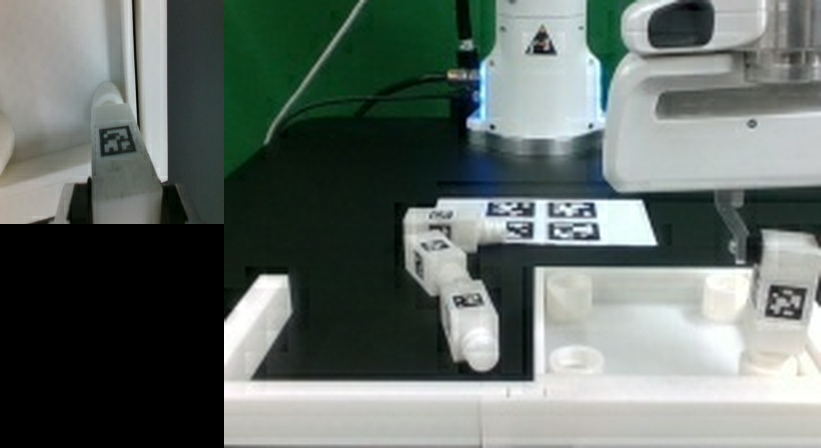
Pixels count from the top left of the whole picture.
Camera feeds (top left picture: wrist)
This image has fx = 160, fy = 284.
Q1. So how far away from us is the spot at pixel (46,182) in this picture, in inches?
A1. ~5.9 in

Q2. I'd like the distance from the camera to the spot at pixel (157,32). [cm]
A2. ~13.1 cm

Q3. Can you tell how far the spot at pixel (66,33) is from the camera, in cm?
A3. ~15.1 cm

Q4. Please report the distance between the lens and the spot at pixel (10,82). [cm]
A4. ~15.6 cm

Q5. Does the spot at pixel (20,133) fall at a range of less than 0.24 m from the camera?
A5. yes

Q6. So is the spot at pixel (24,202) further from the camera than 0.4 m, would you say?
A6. no

